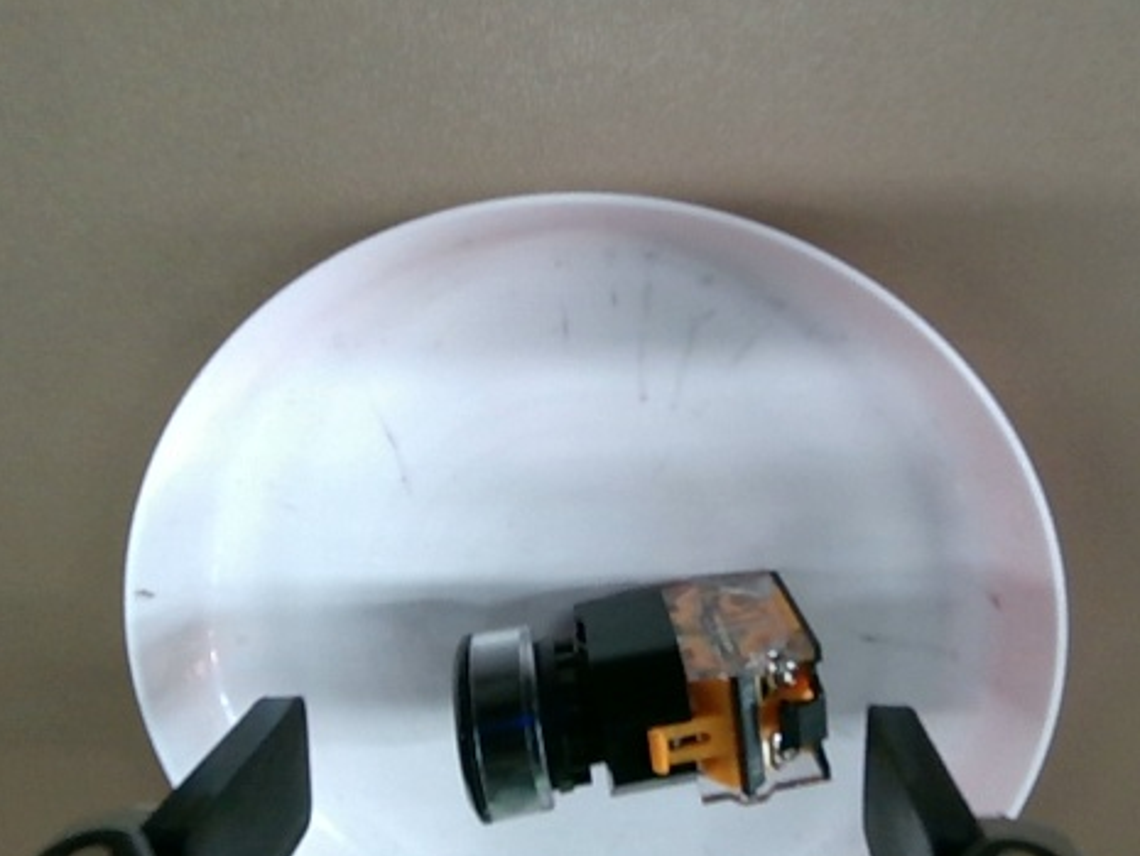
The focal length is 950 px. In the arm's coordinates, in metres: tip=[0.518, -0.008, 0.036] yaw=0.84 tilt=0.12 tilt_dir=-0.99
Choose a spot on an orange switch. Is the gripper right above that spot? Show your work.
Orange switch: pixel (641, 710)
Spot straight below the gripper: (598, 708)
Offset right in the image: about 0.008 m
Offset up in the image: about 0.000 m
Image right, in the arm's axes = (cos(yaw), sin(yaw)) = (cos(0.84), sin(0.84)) = (0.667, 0.745)
Image up, in the arm's axes = (-sin(yaw), cos(yaw)) = (-0.745, 0.667)
Move = offset right * image right + offset up * image up = 0.008 * (0.667, 0.745) + 0.000 * (-0.745, 0.667) = (0.005, 0.006) m
Target = tip + move = (0.518, -0.008) + (0.005, 0.006) = (0.523, -0.002) m
Distance to move = sqrt(0.005^2 + 0.006^2) = 0.008 m
Lined up (within 0.02 m)? 0.008 < 0.02, so yes
